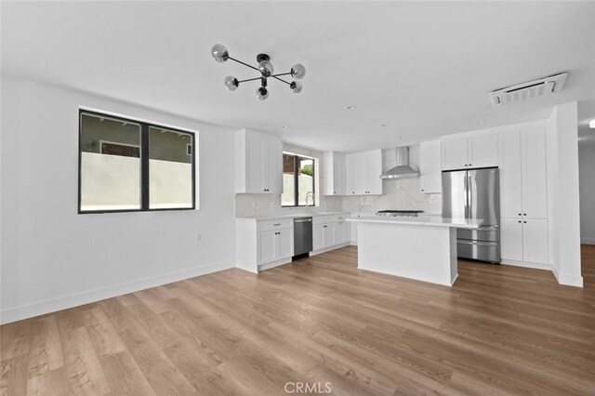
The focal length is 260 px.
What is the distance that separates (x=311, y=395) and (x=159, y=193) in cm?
346

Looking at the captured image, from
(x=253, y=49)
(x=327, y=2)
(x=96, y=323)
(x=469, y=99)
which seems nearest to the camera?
(x=327, y=2)

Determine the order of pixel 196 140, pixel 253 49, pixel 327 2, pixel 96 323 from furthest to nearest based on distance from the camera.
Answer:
1. pixel 196 140
2. pixel 96 323
3. pixel 253 49
4. pixel 327 2

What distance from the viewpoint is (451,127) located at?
4.69m

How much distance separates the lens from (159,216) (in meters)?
3.82

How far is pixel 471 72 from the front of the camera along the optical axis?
2.63 meters

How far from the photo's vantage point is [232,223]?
15.8 feet

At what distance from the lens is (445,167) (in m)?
5.30

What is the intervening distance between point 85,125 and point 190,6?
8.48ft

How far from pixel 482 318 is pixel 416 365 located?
1.21m

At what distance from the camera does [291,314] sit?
9.07ft

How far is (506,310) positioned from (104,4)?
14.6ft

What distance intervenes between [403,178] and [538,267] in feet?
9.91

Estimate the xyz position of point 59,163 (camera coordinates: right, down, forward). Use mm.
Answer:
(-2758, -405, 2984)

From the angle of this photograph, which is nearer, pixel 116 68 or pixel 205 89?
pixel 116 68

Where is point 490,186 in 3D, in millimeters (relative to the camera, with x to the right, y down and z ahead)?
(3551, -214, 4730)

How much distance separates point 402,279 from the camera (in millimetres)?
3896

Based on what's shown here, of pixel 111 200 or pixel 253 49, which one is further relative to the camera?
pixel 111 200

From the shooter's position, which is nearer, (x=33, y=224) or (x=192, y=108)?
(x=33, y=224)

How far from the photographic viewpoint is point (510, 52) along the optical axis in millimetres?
2273

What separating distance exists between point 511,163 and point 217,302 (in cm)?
541

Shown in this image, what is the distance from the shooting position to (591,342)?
2.15m

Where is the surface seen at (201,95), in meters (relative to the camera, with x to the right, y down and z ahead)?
(-1.18, -1.26, 3.14)
